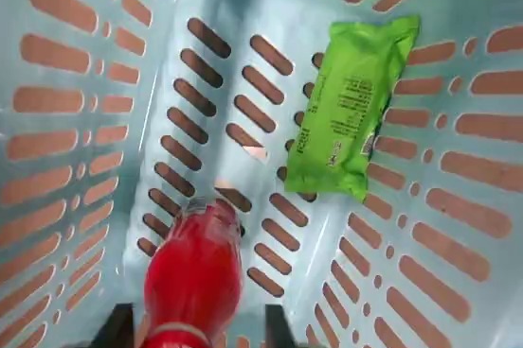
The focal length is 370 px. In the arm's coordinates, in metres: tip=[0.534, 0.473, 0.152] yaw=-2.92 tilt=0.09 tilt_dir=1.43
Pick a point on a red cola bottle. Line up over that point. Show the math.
Red cola bottle: pixel (192, 292)
Going straight down, the gripper lands at: (201, 318)
Gap right in the picture ≈ -0.003 m
Gap up in the picture ≈ 0.012 m
Picture right, in the arm's axes = (cos(yaw), sin(yaw)) = (cos(-2.92), sin(-2.92)) = (-0.976, -0.220)
Picture up, in the arm's axes = (-sin(yaw), cos(yaw)) = (0.220, -0.976)
Move = gap right · picture right + gap up · picture up = -0.003 · (-0.976, -0.220) + 0.012 · (0.220, -0.976) = (0.006, -0.011) m
Goal = tip + move = (0.534, 0.473) + (0.006, -0.011) = (0.540, 0.462) m
Length of the move = √(0.006² + (-0.011)²) = 0.013 m
Already lined up (within 0.02 m)? 0.013 < 0.02, so yes
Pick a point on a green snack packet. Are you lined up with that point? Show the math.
Green snack packet: pixel (348, 107)
Going straight down, the gripper lands at: (201, 318)
Gap right in the picture ≈ 0.086 m
Gap up in the picture ≈ 0.088 m
Picture right, in the arm's axes = (cos(yaw), sin(yaw)) = (cos(-2.92), sin(-2.92)) = (-0.976, -0.220)
Picture up, in the arm's axes = (-sin(yaw), cos(yaw)) = (0.220, -0.976)
Move = gap right · picture right + gap up · picture up = 0.086 · (-0.976, -0.220) + 0.088 · (0.220, -0.976) = (-0.065, -0.105) m
Goal = tip + move = (0.534, 0.473) + (-0.065, -0.105) = (0.469, 0.368) m
Length of the move = √((-0.065)² + (-0.105)²) = 0.123 m
Lined up (within 0.02 m)? 0.123 ≥ 0.02, so no
